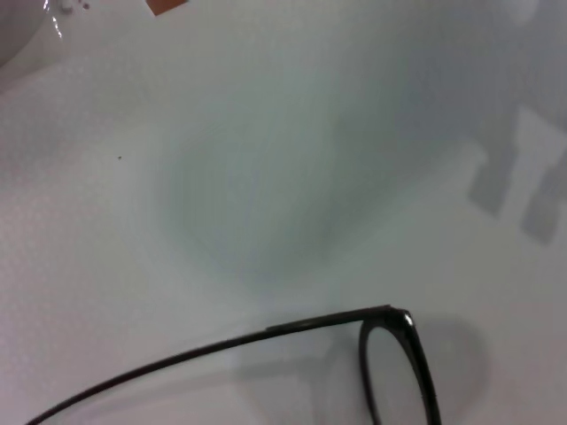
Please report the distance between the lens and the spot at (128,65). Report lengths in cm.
22
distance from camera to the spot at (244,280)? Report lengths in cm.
22
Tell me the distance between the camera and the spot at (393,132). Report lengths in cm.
24
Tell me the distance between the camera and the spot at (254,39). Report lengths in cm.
23
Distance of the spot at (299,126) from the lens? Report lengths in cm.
23
